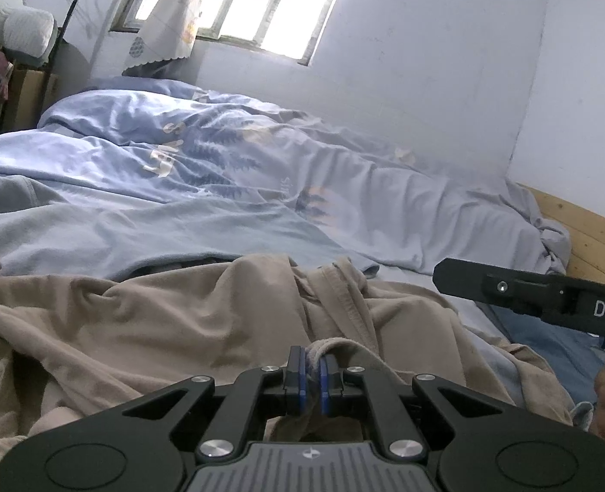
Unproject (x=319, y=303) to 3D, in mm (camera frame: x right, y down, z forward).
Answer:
(15, 48, 269)

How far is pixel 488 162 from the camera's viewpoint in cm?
141.0

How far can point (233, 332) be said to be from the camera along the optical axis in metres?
0.226

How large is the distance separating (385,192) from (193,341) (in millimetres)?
767

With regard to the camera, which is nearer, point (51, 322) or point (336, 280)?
point (51, 322)

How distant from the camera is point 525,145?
1.314 metres

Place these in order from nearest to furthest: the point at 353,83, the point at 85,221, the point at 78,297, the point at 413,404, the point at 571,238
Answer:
the point at 413,404 → the point at 78,297 → the point at 85,221 → the point at 571,238 → the point at 353,83

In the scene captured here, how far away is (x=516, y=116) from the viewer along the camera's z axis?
1341mm

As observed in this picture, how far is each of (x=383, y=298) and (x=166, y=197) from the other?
0.408 m

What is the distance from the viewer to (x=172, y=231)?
407mm

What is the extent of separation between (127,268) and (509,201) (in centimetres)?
131.1

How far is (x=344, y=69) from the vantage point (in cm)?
121.4

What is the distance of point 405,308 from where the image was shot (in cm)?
28.1

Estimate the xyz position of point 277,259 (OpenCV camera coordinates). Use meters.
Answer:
(-0.022, 0.012, 0.282)

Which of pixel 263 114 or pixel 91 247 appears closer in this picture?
pixel 91 247

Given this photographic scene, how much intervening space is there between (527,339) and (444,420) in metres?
0.498

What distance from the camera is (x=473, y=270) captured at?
0.483 feet

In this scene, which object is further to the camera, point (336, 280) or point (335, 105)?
point (335, 105)

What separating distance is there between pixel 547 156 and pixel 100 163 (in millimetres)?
1720

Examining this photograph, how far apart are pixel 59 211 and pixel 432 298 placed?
42.6cm

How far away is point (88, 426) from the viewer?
0.054m

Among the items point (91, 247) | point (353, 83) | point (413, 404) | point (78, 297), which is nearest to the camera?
point (413, 404)

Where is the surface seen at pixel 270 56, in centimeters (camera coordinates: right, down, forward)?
(-13.7, -79.4, 117.0)
